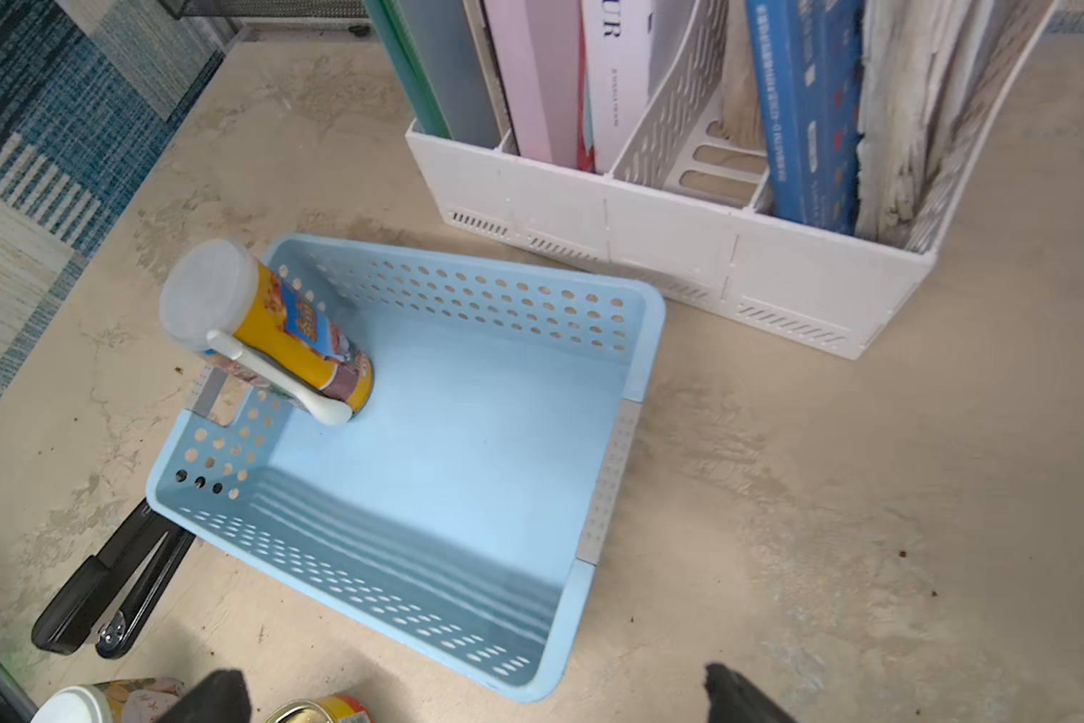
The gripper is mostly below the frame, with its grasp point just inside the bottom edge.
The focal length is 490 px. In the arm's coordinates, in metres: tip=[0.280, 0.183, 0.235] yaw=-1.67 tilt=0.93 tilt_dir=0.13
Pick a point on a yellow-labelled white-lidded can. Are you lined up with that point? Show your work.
Yellow-labelled white-lidded can: at (269, 329)
Going straight down, the gripper lands at: (563, 683)
Error right in the image ≈ -0.163 m
Error up in the image ≈ 0.180 m
Image right, in the arm's axes = (cos(yaw), sin(yaw)) = (cos(-1.67), sin(-1.67)) = (-0.099, -0.995)
Image up, in the arm's axes = (-sin(yaw), cos(yaw)) = (0.995, -0.099)
Move = error right × image right + error up × image up = -0.163 × (-0.099, -0.995) + 0.180 × (0.995, -0.099) = (0.195, 0.144) m
New position = tip + move = (0.280, 0.183) + (0.195, 0.144) = (0.475, 0.327) m
Distance to move = √(0.195² + 0.144²) = 0.242 m
Lined up (within 0.02 m)? 0.242 ≥ 0.02, so no
